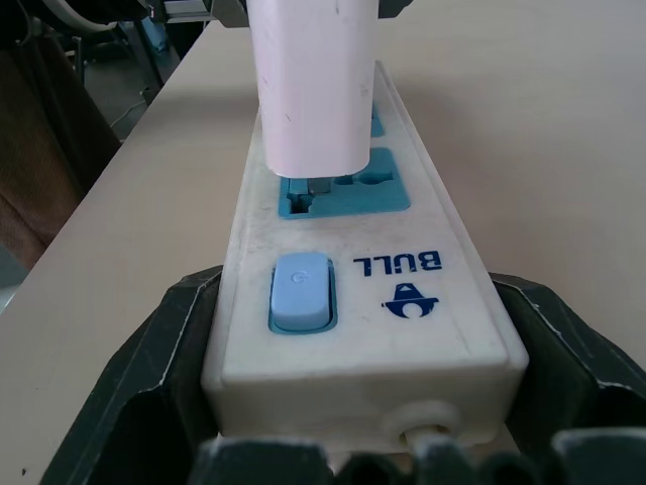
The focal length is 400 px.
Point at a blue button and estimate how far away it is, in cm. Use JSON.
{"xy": [301, 293], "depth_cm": 7.2}
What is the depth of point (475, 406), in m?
0.069
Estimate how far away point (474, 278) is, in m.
0.075
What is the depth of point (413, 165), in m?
0.109
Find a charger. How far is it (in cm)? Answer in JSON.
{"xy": [314, 85], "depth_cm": 7.0}
